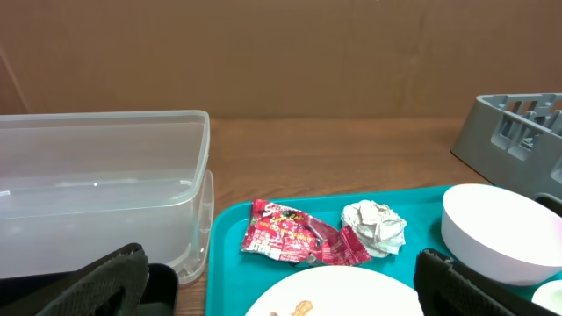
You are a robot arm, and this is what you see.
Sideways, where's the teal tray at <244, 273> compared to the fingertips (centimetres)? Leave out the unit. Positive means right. -3.7
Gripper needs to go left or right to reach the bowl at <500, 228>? right
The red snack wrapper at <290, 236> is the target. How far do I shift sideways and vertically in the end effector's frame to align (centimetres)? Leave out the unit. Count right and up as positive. 0.9, -13.5
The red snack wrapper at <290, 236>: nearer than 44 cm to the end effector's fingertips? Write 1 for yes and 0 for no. 1
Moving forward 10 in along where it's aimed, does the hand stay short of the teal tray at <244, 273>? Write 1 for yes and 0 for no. 0
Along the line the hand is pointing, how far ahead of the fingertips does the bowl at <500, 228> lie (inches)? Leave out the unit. 6.0
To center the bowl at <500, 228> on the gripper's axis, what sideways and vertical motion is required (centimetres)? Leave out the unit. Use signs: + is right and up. 22.0, -11.5
